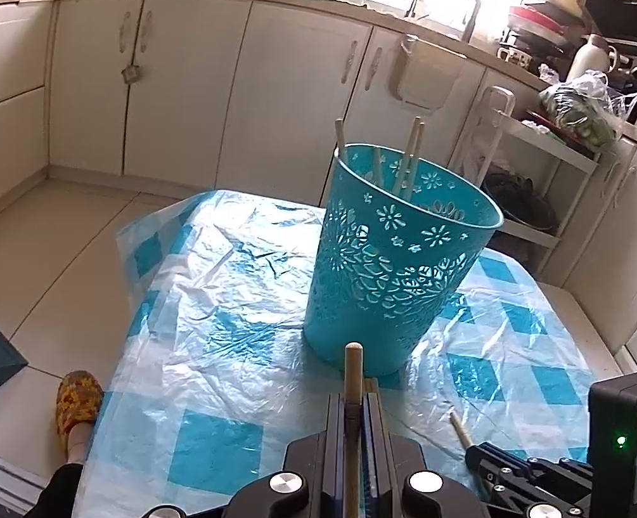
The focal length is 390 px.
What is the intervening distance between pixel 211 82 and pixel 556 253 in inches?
48.45

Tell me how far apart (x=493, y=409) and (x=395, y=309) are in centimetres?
14.9

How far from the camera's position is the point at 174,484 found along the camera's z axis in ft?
0.627

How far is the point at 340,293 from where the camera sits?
279 mm

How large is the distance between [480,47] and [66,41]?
1669 millimetres

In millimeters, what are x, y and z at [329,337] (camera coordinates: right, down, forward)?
(8, 62, 303)

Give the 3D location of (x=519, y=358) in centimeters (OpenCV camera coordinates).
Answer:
(22.2, 10.6, 38.0)

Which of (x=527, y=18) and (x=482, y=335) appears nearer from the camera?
(x=482, y=335)

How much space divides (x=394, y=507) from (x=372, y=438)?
0.026 metres

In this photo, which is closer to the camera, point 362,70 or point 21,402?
point 21,402

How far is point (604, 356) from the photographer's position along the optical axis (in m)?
0.732

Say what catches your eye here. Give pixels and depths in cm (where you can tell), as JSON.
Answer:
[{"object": "wooden chopstick", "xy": [352, 466]}, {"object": "turquoise cut-out basket", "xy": [399, 269], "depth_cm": 24.6}]

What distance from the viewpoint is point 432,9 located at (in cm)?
142.0

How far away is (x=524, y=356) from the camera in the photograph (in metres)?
0.383

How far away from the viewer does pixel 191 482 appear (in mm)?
195

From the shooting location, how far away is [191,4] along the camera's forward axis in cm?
98.7

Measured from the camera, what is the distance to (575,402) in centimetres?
33.2

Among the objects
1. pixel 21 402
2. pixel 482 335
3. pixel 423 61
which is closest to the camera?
pixel 482 335
